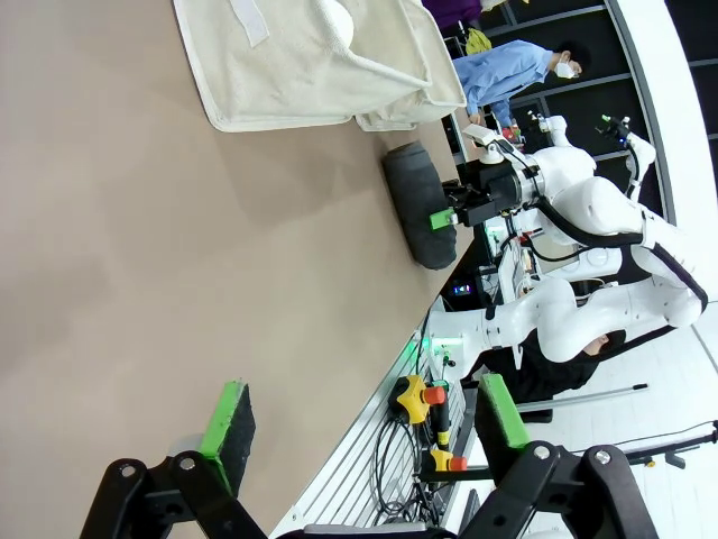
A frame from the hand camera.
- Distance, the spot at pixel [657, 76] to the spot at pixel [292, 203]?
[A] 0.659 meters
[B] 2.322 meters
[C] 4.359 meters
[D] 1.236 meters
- [C]
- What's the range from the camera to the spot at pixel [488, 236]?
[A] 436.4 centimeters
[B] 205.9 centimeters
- [B]
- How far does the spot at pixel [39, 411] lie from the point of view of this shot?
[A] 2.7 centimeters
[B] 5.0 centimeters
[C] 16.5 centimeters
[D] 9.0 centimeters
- [C]
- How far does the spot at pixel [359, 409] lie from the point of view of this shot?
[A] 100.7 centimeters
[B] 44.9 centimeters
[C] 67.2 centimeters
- [B]
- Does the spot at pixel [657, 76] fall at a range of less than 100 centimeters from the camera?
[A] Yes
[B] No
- [B]
